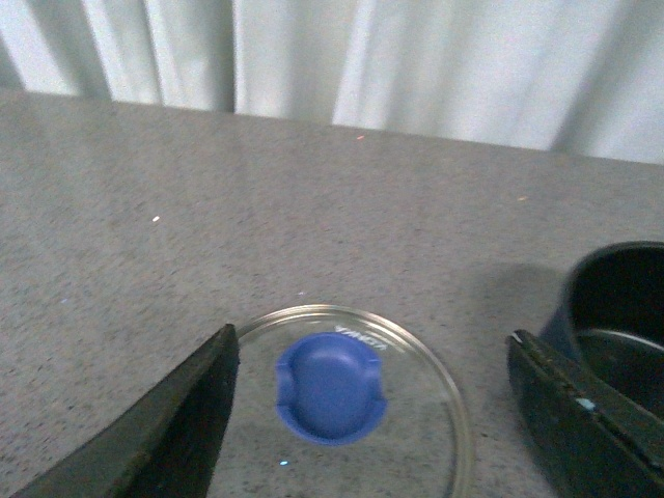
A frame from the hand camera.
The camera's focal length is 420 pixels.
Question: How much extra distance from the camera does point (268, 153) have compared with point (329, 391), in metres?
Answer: Close to 0.275 m.

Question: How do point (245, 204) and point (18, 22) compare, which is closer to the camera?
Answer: The closer one is point (245, 204).

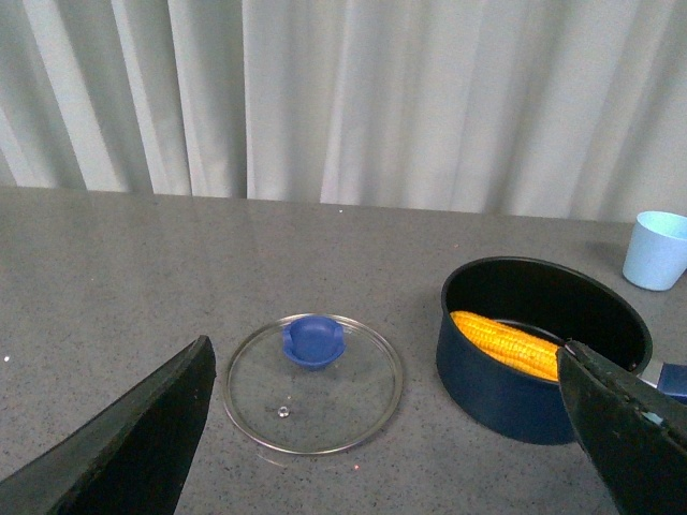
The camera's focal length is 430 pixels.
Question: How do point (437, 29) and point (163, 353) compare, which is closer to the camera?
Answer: The closer one is point (163, 353).

